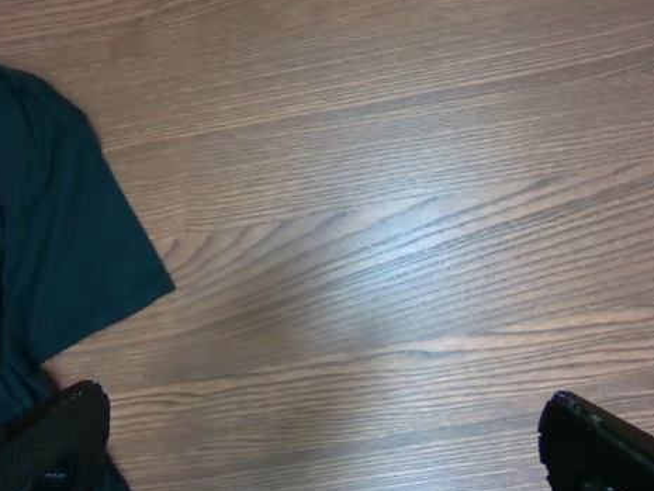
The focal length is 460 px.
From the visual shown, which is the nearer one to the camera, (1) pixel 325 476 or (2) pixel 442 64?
(1) pixel 325 476

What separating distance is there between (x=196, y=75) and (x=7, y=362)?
0.946 ft

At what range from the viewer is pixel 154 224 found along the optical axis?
399 millimetres

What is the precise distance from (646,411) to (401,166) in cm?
28.8

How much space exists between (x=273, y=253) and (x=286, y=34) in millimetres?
200

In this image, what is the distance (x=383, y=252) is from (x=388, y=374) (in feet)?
0.337

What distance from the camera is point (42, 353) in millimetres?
385

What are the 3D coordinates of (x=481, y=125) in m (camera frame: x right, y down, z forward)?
(0.136, -0.105, 0.401)

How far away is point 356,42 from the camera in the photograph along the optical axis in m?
0.411

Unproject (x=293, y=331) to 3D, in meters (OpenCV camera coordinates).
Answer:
(-0.029, 0.073, 0.387)

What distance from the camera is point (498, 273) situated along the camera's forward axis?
0.388m

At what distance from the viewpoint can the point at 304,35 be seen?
413 mm

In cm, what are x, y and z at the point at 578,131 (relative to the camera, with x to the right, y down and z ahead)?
(22.1, -10.0, 39.9)

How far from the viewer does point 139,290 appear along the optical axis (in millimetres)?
391

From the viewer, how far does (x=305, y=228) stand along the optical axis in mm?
396

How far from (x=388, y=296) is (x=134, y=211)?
23.3 cm

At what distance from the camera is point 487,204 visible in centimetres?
39.4

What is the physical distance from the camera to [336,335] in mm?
386

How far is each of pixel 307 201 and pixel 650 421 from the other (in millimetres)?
340
